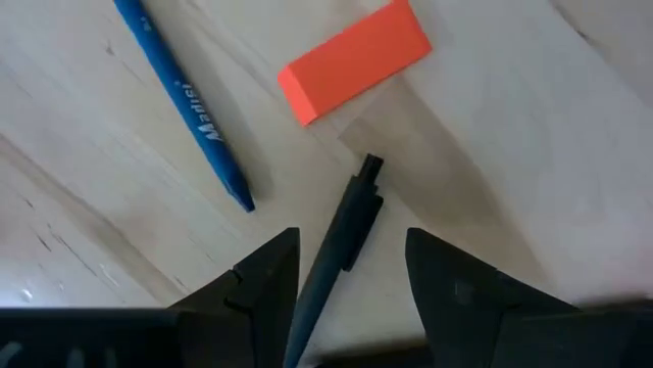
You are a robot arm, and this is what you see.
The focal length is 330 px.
(1) gripper-frame offset to the orange eraser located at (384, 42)? In centimeters, please. Roughly is fine. Use signs: + is right and up and forward.
Solution: [1, 6, 2]
